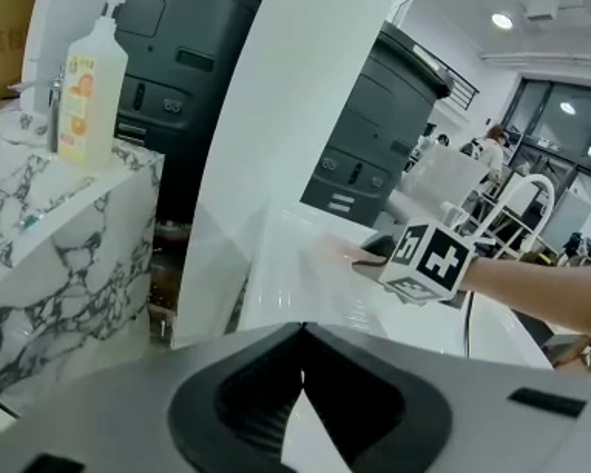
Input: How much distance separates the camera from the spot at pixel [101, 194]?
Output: It's about 25.8 centimeters away.
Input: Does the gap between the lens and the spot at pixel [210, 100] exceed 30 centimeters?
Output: Yes
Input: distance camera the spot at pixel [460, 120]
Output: Somewhere near 532.8 centimeters.
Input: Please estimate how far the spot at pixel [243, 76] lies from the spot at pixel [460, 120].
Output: Approximately 753.1 centimeters.
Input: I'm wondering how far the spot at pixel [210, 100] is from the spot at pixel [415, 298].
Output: Just about 75.4 centimeters.
